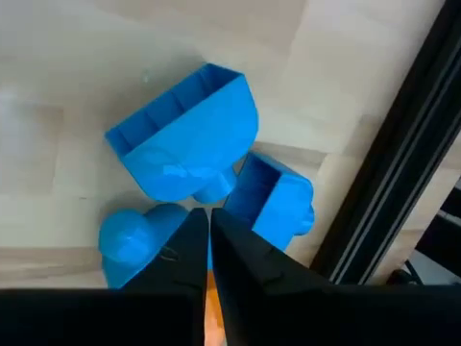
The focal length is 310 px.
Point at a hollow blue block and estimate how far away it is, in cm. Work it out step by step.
Pixel: (179, 143)
Opposite edges: (138, 183), (254, 104)
Apparent size = sqrt((254 - 138)^2 + (183 - 104)^2) = 140 px
Real size ≈ 6.3 cm
Distance from the camera = focal length * real size / apparent size = 310 * 6.3 / 140 = 13.9 cm
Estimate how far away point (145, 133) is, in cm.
14.2
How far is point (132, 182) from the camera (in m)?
0.169
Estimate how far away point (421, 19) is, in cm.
20.9
